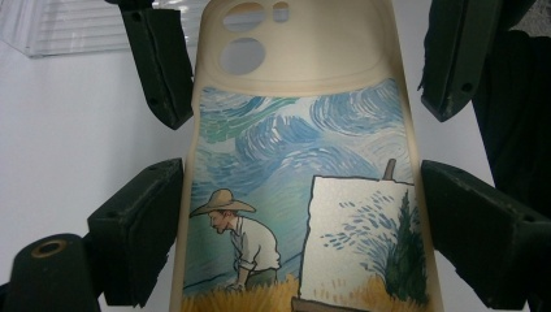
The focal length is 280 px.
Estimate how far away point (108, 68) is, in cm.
24.6
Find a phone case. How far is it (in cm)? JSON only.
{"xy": [304, 237], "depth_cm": 7.6}
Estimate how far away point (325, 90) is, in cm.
9.1
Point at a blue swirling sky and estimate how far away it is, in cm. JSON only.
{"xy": [276, 141], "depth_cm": 8.5}
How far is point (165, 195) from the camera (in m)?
0.073
